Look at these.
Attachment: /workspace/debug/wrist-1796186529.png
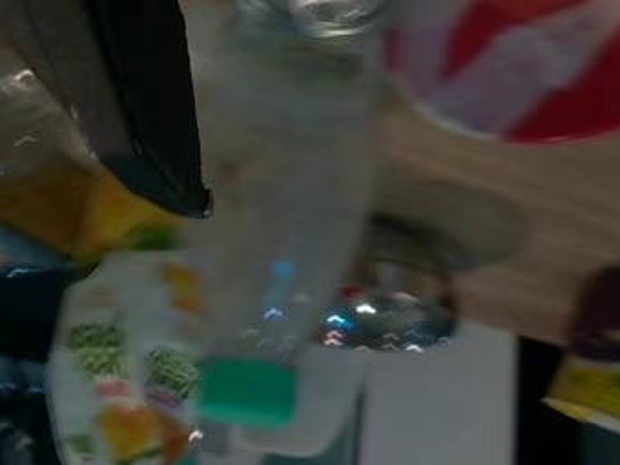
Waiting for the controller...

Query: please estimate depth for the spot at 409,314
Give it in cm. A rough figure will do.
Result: 52 cm
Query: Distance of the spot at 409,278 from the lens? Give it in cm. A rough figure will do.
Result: 51 cm
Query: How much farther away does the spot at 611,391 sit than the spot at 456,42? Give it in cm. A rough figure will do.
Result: 22 cm
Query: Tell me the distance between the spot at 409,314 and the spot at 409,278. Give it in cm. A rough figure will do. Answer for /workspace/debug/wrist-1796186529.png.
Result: 3 cm
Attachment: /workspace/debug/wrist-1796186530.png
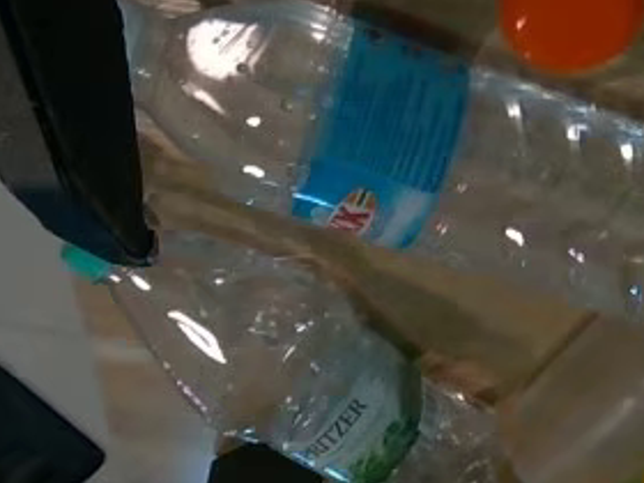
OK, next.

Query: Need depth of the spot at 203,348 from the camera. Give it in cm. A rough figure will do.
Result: 34 cm
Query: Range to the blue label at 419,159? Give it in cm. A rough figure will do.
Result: 25 cm
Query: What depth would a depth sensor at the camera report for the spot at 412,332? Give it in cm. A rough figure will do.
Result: 37 cm
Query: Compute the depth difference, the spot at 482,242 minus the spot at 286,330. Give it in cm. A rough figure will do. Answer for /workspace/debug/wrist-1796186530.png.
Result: -8 cm
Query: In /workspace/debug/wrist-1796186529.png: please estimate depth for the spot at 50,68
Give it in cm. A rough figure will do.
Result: 8 cm
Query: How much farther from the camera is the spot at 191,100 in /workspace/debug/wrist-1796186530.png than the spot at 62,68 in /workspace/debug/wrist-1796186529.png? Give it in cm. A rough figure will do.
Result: 18 cm
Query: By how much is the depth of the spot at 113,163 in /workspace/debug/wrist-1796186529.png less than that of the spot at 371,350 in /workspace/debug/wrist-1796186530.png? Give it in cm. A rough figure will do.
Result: 27 cm
